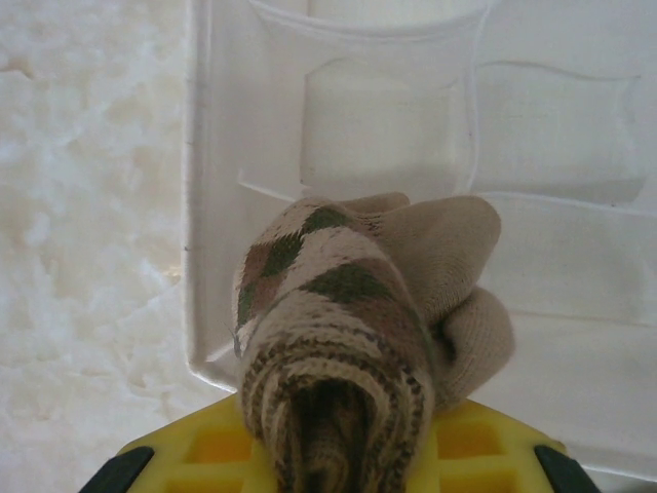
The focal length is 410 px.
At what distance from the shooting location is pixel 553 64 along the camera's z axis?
198 mm

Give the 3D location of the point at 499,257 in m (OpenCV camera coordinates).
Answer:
(0.089, 0.003, 0.211)

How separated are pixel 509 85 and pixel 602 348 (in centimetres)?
14.4

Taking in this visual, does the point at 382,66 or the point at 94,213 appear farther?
the point at 94,213

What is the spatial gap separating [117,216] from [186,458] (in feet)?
0.761

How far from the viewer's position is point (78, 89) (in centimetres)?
25.3

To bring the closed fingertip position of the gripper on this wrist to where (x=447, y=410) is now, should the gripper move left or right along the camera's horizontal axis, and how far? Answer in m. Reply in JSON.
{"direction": "right", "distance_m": 0.022}

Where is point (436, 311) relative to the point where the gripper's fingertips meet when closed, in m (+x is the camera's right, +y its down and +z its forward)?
(0.025, -0.021, 0.001)

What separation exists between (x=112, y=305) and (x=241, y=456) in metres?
0.233

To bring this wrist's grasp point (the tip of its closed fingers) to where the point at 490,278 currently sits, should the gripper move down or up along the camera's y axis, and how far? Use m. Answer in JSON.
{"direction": "up", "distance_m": 0.021}

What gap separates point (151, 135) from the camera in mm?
247

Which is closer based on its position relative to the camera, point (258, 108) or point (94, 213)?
point (258, 108)

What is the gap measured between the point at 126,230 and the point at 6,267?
0.102 meters

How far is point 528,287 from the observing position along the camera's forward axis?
0.689ft

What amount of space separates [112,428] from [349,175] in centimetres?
23.7

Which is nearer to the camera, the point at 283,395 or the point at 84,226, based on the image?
the point at 283,395

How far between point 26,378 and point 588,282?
0.368 meters

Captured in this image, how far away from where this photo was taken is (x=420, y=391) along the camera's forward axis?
6.8 cm

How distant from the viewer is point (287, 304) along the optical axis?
0.251 feet

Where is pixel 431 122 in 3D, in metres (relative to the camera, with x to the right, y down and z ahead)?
(0.054, -0.067, 0.211)

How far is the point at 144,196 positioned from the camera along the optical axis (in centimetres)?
25.2

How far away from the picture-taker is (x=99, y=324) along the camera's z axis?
0.884ft

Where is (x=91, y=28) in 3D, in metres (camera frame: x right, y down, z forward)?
(-0.147, -0.138, 0.247)

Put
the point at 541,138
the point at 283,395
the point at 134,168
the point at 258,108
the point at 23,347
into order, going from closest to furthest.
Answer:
the point at 283,395 < the point at 541,138 < the point at 258,108 < the point at 134,168 < the point at 23,347

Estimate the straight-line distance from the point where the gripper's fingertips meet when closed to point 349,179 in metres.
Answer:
0.148

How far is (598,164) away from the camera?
0.198 m

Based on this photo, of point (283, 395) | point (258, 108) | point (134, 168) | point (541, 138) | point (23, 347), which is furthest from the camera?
point (23, 347)
